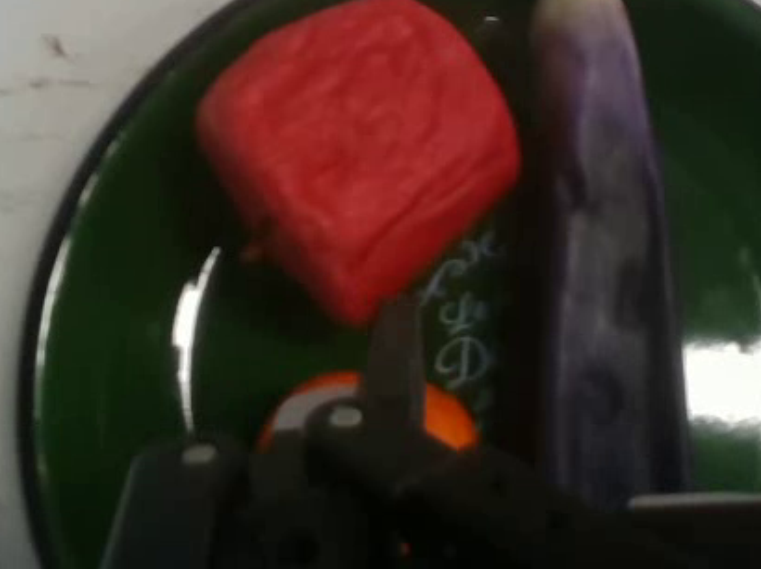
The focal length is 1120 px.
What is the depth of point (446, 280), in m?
0.29
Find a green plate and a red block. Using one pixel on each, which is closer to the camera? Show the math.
Green plate: pixel (162, 336), depth ≈ 27.5 cm
Red block: pixel (359, 141), depth ≈ 24.2 cm
Depths: 24.2 < 27.5
Closer to the camera: red block
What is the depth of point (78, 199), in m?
0.26
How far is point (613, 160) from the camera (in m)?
0.27
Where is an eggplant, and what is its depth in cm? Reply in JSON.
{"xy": [611, 354], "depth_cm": 25.8}
